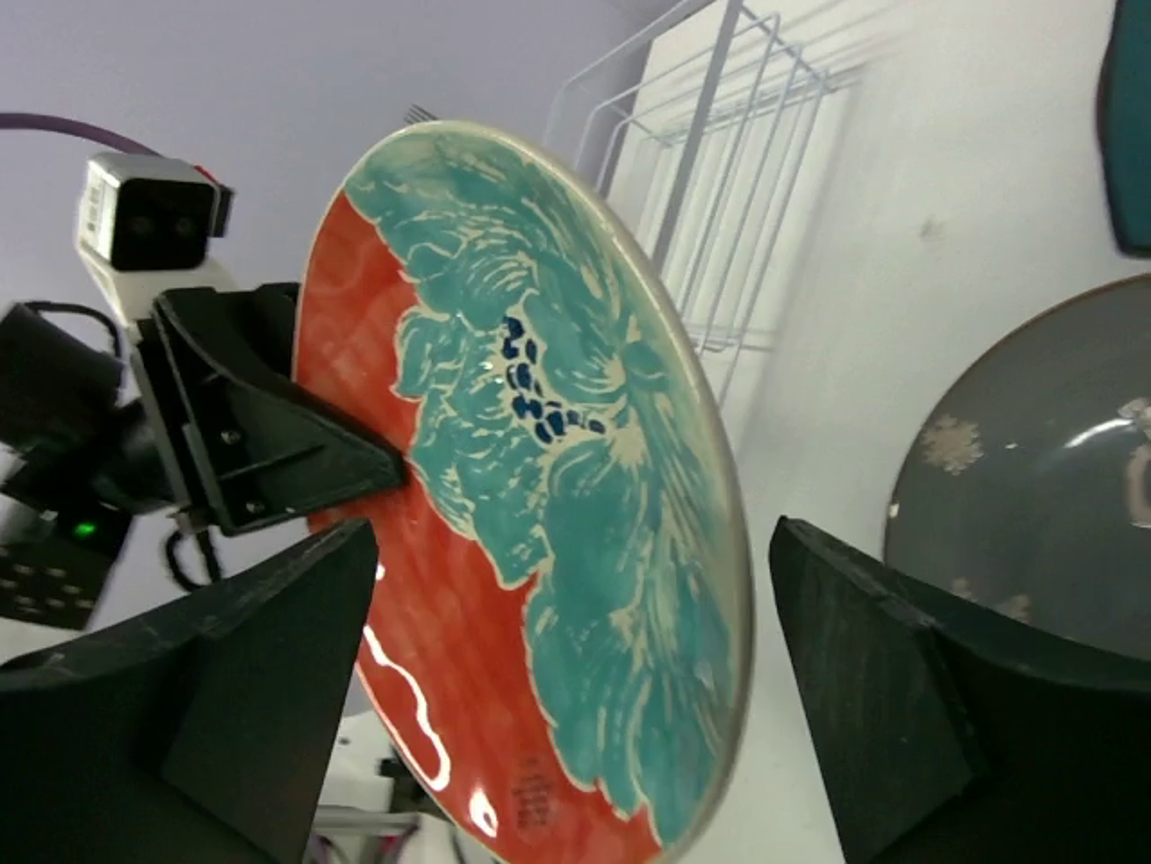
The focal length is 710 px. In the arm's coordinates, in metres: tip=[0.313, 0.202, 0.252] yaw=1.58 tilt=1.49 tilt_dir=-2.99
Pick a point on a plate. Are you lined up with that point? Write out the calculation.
Plate: pixel (540, 468)
Where the gripper would land if lowered vertically: (653, 547)
Offset right in the picture ≈ -0.032 m
Offset up in the picture ≈ 0.031 m
Picture right, in the arm's axes = (cos(yaw), sin(yaw)) = (cos(1.58), sin(1.58)) = (-0.009, 1.000)
Picture up, in the arm's axes = (-sin(yaw), cos(yaw)) = (-1.000, -0.009)
Move = offset right × picture right + offset up × picture up = -0.032 × (-0.009, 1.000) + 0.031 × (-1.000, -0.009) = (-0.031, -0.032) m
New position = tip + move = (0.313, 0.202) + (-0.031, -0.032) = (0.282, 0.170) m
Distance to move = √((-0.031)² + (-0.032)²) = 0.045 m
Lined up (within 0.02 m)? 0.045 ≥ 0.02, so no
